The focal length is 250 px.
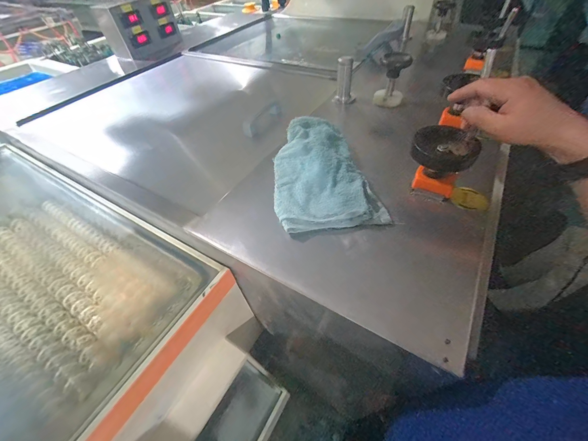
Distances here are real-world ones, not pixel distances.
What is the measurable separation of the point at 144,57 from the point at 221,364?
128.0 cm

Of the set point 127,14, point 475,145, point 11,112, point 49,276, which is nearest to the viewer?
point 475,145

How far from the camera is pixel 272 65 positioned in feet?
2.975

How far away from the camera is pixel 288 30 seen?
1.305 metres

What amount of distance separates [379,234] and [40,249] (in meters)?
0.869

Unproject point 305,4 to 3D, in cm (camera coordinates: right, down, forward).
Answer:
(6.3, -117.9, 137.0)

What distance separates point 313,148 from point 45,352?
686 millimetres

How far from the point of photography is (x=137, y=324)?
1.744ft

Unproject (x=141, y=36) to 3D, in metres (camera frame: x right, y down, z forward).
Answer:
(-0.647, -0.778, 1.061)

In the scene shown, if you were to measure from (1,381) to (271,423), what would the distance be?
56.8cm

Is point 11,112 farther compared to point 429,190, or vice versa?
point 11,112

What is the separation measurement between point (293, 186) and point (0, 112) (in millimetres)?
1618

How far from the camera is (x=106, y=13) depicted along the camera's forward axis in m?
0.954

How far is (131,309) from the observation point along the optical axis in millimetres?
551

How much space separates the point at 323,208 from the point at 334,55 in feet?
3.666

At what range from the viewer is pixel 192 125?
73.5 cm

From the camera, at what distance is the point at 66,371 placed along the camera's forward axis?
48.0cm

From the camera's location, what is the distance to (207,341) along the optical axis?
509 mm

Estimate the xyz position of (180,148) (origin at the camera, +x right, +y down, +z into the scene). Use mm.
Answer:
(-323, -205, 715)

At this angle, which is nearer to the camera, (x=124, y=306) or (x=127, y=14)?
(x=124, y=306)

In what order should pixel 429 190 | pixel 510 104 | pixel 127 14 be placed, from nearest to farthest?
pixel 510 104 → pixel 429 190 → pixel 127 14

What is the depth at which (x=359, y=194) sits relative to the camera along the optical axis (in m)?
0.431

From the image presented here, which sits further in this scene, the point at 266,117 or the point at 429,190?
the point at 266,117
